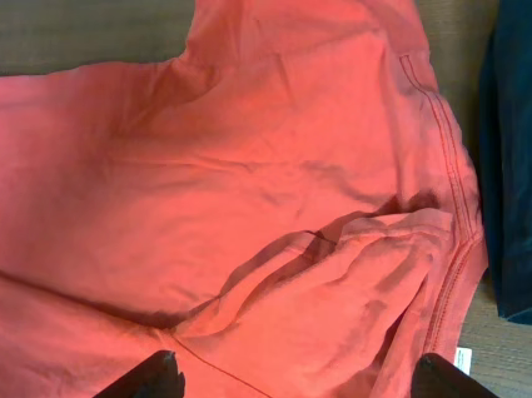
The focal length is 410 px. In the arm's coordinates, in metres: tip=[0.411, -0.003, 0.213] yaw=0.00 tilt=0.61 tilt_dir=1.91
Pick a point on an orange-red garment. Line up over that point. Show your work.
Orange-red garment: pixel (205, 205)
Spot straight below the gripper: (361, 312)
Gap right in the picture ≈ -0.130 m
Gap up in the picture ≈ 0.085 m
Picture right, in the arm's axes = (cos(yaw), sin(yaw)) = (cos(0.00), sin(0.00)) = (1.000, 0.000)
Picture up, in the arm's axes = (-sin(yaw), cos(yaw)) = (0.000, 1.000)
Move = gap right * picture right + gap up * picture up = -0.130 * (1.000, 0.000) + 0.085 * (0.000, 1.000) = (-0.130, 0.085) m
Target = tip + move = (0.411, -0.003) + (-0.130, 0.085) = (0.281, 0.082) m
Distance to move = sqrt((-0.130)^2 + 0.085^2) = 0.155 m
Lined up before moving (within 0.02 m)? 0.155 >= 0.02, so no
